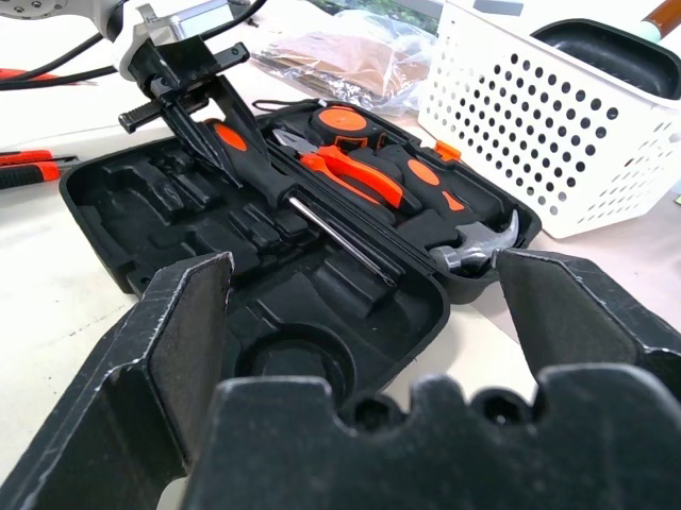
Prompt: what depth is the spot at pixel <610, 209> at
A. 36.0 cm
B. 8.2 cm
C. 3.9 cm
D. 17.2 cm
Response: A. 36.0 cm

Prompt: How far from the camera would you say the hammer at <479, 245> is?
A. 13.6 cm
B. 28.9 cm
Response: B. 28.9 cm

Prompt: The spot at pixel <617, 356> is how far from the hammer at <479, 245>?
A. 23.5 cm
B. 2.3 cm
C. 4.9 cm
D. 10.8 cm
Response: A. 23.5 cm

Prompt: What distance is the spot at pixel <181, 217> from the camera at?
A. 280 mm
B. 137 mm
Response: A. 280 mm

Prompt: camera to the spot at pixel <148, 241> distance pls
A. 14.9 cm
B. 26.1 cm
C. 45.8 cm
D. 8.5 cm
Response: B. 26.1 cm

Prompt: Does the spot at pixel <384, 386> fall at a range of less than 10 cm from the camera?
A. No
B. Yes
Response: A. No

